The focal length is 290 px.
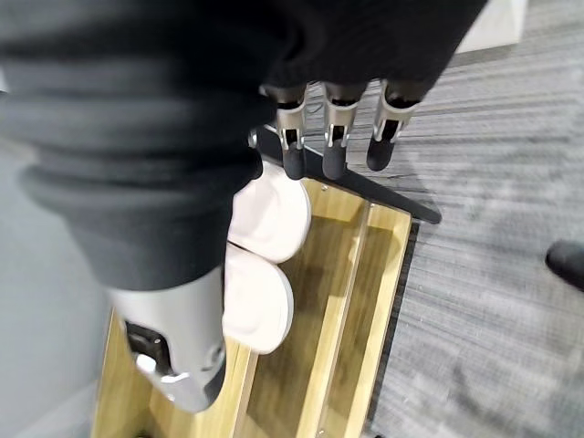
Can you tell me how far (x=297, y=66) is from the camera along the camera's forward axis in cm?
6.8

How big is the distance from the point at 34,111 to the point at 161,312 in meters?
0.043

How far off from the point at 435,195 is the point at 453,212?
52 mm

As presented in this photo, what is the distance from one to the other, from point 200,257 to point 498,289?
2.157ft

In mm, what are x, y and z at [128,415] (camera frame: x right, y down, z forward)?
(-234, 283, 446)

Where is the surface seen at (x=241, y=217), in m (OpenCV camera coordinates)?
(-0.043, -0.018, 0.330)

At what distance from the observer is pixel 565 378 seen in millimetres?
469

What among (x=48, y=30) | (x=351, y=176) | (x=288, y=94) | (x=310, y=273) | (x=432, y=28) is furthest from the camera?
(x=310, y=273)

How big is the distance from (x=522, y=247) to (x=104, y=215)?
67.7 centimetres

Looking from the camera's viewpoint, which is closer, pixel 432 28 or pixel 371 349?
pixel 432 28

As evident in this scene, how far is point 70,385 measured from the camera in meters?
0.393

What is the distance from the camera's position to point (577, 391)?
45.7 centimetres

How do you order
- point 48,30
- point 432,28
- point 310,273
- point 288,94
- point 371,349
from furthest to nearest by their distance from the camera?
point 371,349, point 310,273, point 288,94, point 432,28, point 48,30

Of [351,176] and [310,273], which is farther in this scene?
[310,273]

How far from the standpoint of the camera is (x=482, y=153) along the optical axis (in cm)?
58.3

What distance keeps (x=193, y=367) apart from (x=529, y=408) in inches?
26.86

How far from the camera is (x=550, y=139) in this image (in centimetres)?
51.3

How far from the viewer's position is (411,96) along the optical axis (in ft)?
0.321

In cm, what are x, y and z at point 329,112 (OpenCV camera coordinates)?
(2.5, -5.8, 13.9)

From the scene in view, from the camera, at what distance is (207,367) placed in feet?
0.249

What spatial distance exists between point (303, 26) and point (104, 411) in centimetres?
53.6

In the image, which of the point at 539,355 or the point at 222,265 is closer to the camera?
the point at 222,265

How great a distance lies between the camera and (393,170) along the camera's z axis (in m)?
0.704
